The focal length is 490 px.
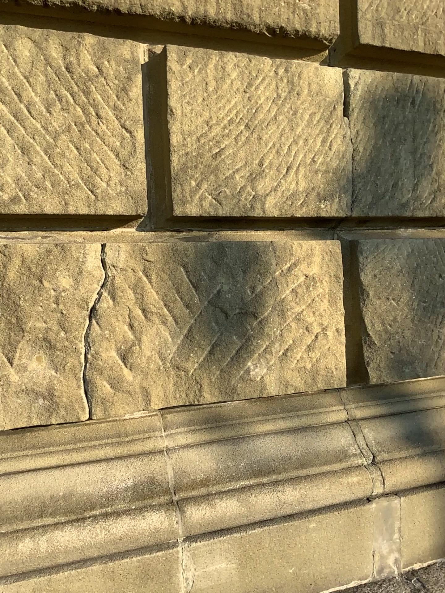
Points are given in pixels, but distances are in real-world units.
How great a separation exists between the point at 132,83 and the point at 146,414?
0.86 m

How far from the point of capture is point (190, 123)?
1304 millimetres

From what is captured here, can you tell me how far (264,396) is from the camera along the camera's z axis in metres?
1.41

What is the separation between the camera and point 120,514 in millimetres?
1196

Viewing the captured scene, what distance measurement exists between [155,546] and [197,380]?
41cm

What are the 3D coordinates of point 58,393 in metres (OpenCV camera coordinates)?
(-0.40, 0.25, 1.20)

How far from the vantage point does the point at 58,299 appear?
1.19 metres

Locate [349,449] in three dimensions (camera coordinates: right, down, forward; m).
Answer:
(0.38, 0.47, 1.46)

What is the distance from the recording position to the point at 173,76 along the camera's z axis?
1.29 m

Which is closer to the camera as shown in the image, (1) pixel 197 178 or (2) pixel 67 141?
(2) pixel 67 141

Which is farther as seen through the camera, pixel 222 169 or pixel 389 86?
pixel 389 86

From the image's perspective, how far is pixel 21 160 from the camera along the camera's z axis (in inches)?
45.7

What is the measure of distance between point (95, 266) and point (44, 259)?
12cm

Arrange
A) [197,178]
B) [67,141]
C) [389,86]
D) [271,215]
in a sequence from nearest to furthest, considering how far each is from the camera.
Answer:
[67,141] → [197,178] → [271,215] → [389,86]

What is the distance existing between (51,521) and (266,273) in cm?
82

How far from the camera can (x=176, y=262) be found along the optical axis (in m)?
1.29

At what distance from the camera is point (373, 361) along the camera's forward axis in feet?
4.97

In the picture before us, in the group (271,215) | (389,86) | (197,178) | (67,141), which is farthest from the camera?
(389,86)

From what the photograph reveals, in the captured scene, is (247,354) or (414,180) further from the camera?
(414,180)

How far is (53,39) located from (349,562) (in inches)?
62.1

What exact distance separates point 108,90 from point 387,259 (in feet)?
3.10

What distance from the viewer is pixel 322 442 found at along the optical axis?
146 centimetres

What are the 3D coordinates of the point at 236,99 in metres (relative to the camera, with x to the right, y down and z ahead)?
(0.04, -0.52, 1.35)
